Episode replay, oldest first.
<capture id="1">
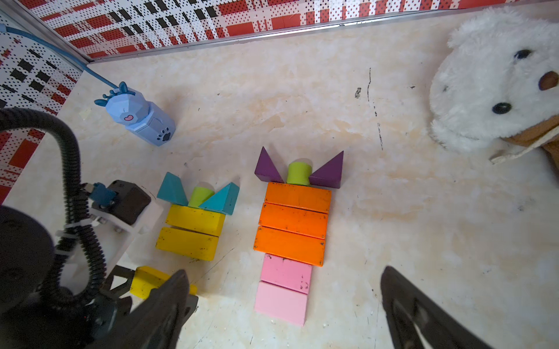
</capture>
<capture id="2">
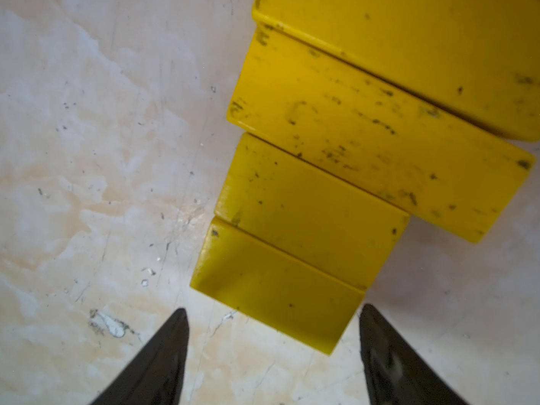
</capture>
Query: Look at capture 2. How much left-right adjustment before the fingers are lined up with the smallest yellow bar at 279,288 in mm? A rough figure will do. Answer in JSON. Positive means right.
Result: {"right_mm": 3}
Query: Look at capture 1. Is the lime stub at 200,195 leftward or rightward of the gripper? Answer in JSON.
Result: {"result": "left"}
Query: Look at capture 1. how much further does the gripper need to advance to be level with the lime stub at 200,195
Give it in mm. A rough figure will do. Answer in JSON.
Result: {"result_mm": 189}
